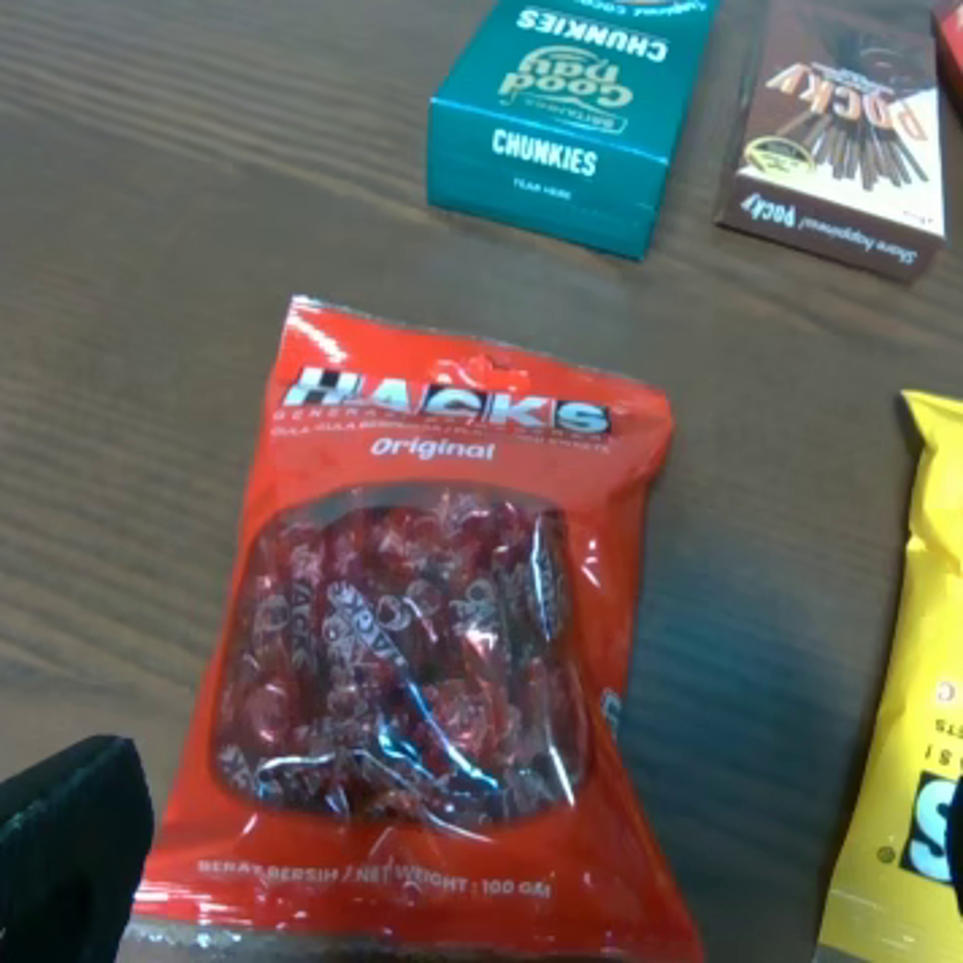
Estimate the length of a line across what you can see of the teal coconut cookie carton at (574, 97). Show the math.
Real size ≈ 7.6 cm
Edges: (454, 66), (679, 125)
Size in the image = √((679 − 454)² + (125 − 66)²) = 233 px
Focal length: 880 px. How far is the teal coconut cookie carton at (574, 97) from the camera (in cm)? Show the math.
Depth = focal length × real size / size in the image = 880 × 7.6 / 233 = 28.7 cm
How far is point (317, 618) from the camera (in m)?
0.182
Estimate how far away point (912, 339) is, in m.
0.302
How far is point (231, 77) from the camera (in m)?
0.337
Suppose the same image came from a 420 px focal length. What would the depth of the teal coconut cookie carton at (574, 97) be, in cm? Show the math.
Depth = focal length × real size / size in the image = 420 × 7.6 / 233 = 13.7 cm
